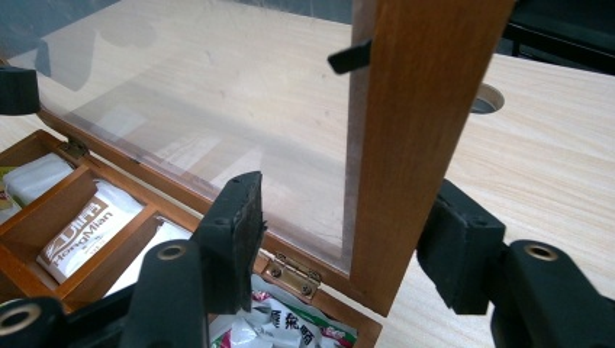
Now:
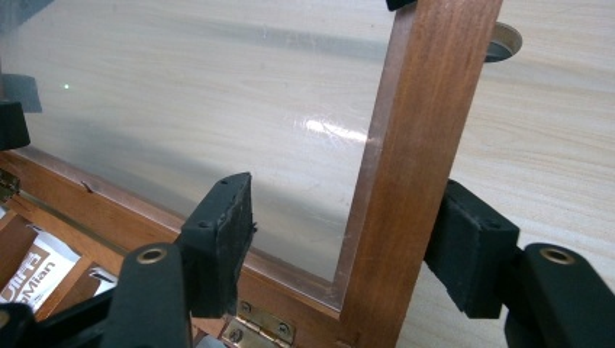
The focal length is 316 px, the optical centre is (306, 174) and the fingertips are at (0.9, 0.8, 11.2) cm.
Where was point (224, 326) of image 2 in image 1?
[266, 265]
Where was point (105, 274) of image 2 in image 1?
[167, 220]
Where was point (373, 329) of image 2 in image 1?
[376, 289]
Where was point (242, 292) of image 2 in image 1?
[275, 248]
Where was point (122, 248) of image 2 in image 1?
[177, 205]
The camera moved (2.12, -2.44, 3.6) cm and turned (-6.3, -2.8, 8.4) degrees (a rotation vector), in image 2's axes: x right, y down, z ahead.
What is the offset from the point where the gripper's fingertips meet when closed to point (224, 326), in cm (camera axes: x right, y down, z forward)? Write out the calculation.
Match in image 1: (266, 265)
Lens distortion: small
Corrected for the turn = (266, 265) rotated by (6.3, 2.8, -8.4) degrees = (293, 232)
Parallax in y = 232 − 326 = -94 px
Pixels from centre = 232 − 174 = 58 px
Depth = (focal length × move down − pixels from centre × move ahead) ÷ parallax = (316 × (-2.44) − 58 × 3.6) ÷ (-94) = (-771.04 − 208.8) ÷ (-94) = -979.84 ÷ (-94) = 10.4 cm
Right of the camera = (x − centre x) × depth ÷ focal length = (224 − 306) × 10.4 ÷ 316 = -2.7 cm
Down from the camera = (y − centre y) × depth ÷ focal length = (326 − 174) × 10.4 ÷ 316 = 5.0 cm
From the fingertips = (right, down, depth) − fingertips = (-2.7, 5.0, 10.4) − (0.9, 0.8, 11.2) = (-3.6, 4.2, -0.8) cm
Would the fingertips close on that exact spot? no
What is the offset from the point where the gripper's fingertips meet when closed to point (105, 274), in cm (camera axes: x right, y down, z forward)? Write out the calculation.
Match in image 1: (167, 220)
Lens distortion: small
Corrected for the turn = (167, 220) rotated by (6.3, 2.8, -8.4) degrees = (192, 203)
Parallax in x = 192 − 105 = 87 px
Pixels from centre = 192 − 306 = -114 px
Depth = (focal length × move right − pixels from centre × move ahead) ÷ parallax = (316 × 2.12 − (-114) × 3.6) ÷ 87 = (669.92 − (-410.4)) ÷ 87 = 1080.32 ÷ 87 = 12.4 cm
Right of the camera = (x − centre x) × depth ÷ focal length = (105 − 306) × 12.4 ÷ 316 = -7.9 cm
Down from the camera = (y − centre y) × depth ÷ focal length = (274 − 174) × 12.4 ÷ 316 = 3.9 cm
From the fingertips = (right, down, depth) − fingertips = (-7.9, 3.9, 12.4) − (0.9, 0.8, 11.2) = (-8.8, 3.1, 1.2) cm
Would the fingertips close on that exact spot? no
